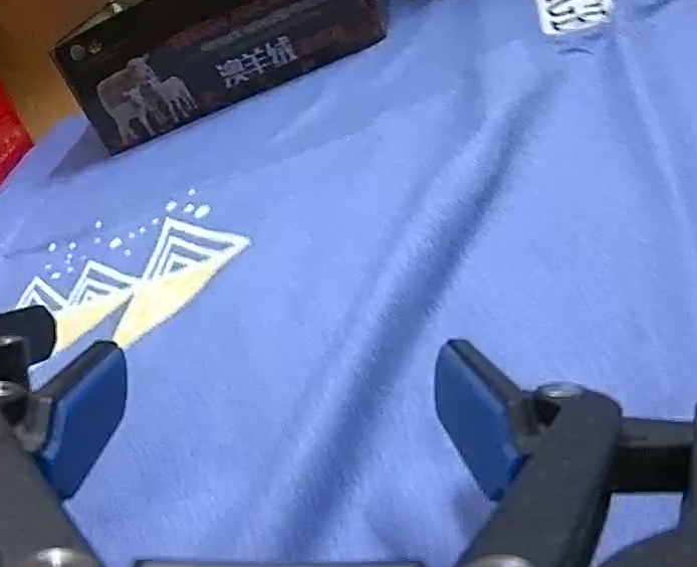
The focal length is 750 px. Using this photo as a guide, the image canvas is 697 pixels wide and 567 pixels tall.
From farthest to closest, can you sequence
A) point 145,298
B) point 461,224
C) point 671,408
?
point 145,298 → point 461,224 → point 671,408

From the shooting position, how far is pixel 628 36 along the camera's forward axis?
0.269m

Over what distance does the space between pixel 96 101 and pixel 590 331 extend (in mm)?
386

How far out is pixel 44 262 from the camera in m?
0.378

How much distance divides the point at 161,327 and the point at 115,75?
9.53 inches

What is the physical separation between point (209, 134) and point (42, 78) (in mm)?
295

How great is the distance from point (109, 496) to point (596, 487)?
0.571ft

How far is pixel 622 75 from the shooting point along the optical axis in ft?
0.826

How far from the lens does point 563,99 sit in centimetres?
25.9

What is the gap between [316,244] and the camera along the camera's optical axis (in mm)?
269

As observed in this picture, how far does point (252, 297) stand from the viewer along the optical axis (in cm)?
26.5

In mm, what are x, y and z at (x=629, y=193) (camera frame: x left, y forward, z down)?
(-83, 209, -24)

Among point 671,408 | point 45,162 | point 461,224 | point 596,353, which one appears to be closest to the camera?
point 671,408

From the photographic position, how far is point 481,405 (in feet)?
0.358

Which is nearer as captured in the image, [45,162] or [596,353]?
[596,353]

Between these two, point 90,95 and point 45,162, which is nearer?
point 90,95

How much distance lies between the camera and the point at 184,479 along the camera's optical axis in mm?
207

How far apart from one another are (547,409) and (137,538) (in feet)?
0.460

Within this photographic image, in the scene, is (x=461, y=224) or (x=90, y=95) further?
(x=90, y=95)

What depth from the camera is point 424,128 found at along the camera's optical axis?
0.291 meters

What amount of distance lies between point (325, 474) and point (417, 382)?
1.35 inches

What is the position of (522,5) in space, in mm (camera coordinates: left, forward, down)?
(-91, 356, -139)

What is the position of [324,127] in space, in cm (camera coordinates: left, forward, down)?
(1.1, 34.8, -7.3)
